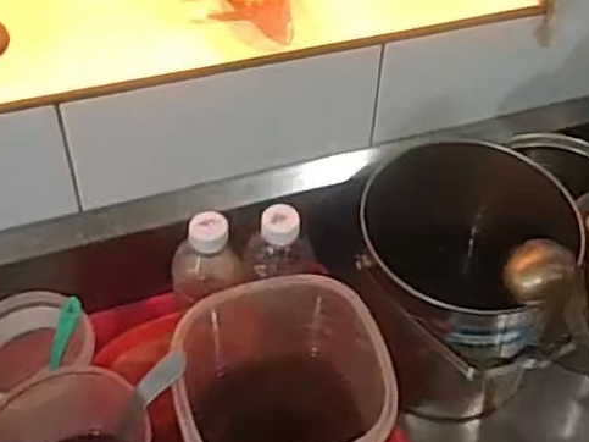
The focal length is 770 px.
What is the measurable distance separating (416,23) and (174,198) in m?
0.295

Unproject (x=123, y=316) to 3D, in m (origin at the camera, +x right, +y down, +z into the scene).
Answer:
(-0.167, 0.091, 0.796)

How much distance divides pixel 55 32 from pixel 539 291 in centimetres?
56.1

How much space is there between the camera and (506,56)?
77.7 centimetres

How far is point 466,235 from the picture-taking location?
80.0 cm

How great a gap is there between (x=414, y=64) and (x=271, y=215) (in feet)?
0.791

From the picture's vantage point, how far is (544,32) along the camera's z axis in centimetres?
76.4

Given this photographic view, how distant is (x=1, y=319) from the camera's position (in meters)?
0.685

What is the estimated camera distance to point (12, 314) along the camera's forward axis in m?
0.691

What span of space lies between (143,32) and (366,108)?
0.270m

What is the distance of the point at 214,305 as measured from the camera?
65.1 centimetres

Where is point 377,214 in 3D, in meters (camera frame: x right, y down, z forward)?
(0.087, -0.009, 0.795)

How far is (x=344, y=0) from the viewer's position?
0.749 meters

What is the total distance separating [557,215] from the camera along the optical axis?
0.774 metres

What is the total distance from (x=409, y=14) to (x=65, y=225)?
386 millimetres

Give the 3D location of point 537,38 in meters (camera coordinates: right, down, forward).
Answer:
(0.252, -0.189, 0.766)

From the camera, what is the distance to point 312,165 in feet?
2.656
